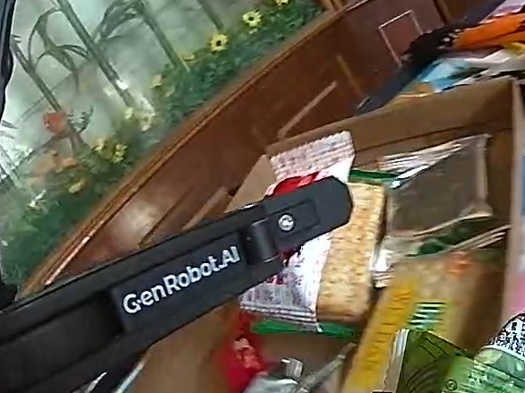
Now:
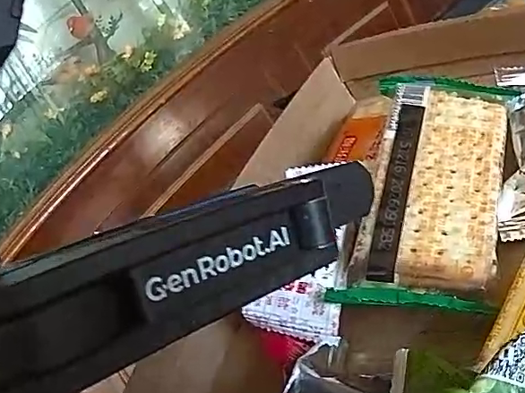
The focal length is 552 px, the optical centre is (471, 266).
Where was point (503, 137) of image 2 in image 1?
[379, 210]
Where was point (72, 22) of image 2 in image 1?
[47, 118]
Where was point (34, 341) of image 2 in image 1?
on the gripper
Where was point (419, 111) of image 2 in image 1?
hidden
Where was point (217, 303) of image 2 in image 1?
[180, 314]
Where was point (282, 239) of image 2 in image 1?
moved
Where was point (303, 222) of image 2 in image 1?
moved
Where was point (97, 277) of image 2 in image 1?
on the gripper
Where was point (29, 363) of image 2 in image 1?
on the gripper
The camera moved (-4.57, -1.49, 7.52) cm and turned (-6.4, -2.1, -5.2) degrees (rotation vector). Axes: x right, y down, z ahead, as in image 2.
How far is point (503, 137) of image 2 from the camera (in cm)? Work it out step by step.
Match in image 1: (379, 210)
Lens distortion: small
With the camera's turn undone = (379, 210) rotated by (6.4, 2.1, 5.2) degrees = (406, 140)
Parallax in x = 406 - 503 = -97 px
Pixels from centre = 406 - 471 = -65 px
Depth = (focal length * move right - pixels from centre * move ahead) / parallax = (552 * (-4.57) - (-65) * 7.52) / (-97) = (-2522.64 - (-488.8)) / (-97) = -2033.84 / (-97) = 21.0 cm
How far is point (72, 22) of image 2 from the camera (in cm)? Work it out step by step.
Match in image 1: (47, 118)
Lens distortion: too large to triangulate
Depth by eye ≈ 72.0 cm
